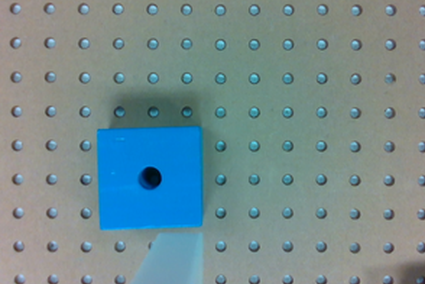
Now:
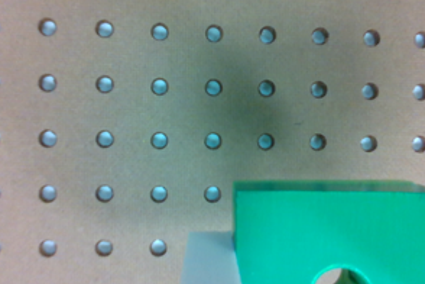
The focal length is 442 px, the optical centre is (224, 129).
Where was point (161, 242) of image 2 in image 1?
out of view
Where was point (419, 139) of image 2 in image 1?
out of view
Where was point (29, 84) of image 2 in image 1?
[278, 247]
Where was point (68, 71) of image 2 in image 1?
[301, 239]
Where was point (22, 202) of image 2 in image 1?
out of view
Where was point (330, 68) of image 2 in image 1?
out of view
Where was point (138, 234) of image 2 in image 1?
out of view
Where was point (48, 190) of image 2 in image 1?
out of view
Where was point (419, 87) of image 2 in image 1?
out of view
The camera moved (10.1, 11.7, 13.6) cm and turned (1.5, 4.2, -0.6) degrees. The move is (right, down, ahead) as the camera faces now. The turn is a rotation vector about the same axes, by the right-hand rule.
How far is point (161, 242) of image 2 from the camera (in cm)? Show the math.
In image 1: out of view, so can't triangulate
Estimated depth ≈ 20.4 cm
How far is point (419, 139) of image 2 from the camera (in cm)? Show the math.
In image 1: out of view, so can't triangulate
Estimated depth ≈ 21.2 cm
